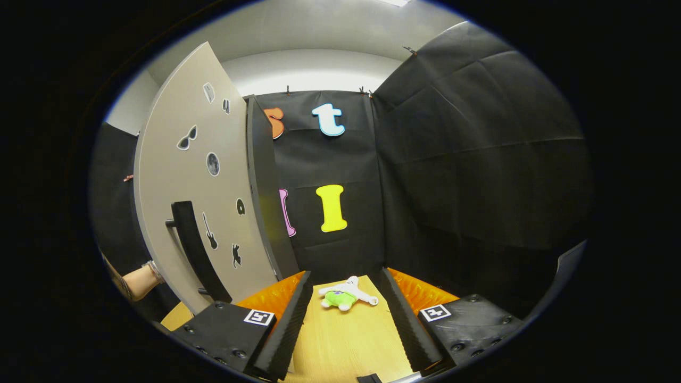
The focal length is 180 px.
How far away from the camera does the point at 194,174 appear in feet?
0.57

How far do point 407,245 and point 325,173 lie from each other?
652 mm

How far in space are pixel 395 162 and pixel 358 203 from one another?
13.48 inches

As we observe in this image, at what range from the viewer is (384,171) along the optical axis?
1009 mm

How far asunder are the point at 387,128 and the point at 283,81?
845mm

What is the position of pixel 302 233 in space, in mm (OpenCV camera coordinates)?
(-214, 236, 896)

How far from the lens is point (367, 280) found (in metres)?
0.72

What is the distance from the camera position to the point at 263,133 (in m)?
0.51

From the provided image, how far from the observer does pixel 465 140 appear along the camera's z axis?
46.5 cm

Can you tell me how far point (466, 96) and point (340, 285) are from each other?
967 millimetres

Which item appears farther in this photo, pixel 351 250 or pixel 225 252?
pixel 351 250

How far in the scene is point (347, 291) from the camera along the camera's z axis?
559 mm

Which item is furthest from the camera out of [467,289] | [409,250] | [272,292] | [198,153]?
[409,250]

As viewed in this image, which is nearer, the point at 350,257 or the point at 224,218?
the point at 224,218

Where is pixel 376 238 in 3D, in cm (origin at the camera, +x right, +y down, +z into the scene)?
(22.2, 30.5, 102.2)

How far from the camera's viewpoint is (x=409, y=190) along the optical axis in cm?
82.1

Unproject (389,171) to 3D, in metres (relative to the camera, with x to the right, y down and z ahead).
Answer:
(0.282, -0.166, 0.971)

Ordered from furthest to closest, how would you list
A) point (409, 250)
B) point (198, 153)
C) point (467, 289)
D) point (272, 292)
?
point (409, 250), point (467, 289), point (198, 153), point (272, 292)

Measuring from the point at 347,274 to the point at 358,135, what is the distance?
0.99 m

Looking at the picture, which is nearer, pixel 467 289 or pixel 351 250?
pixel 467 289

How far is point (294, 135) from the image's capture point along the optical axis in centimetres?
89.1

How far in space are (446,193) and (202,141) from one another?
2.517 ft

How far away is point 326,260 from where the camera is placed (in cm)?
92.7
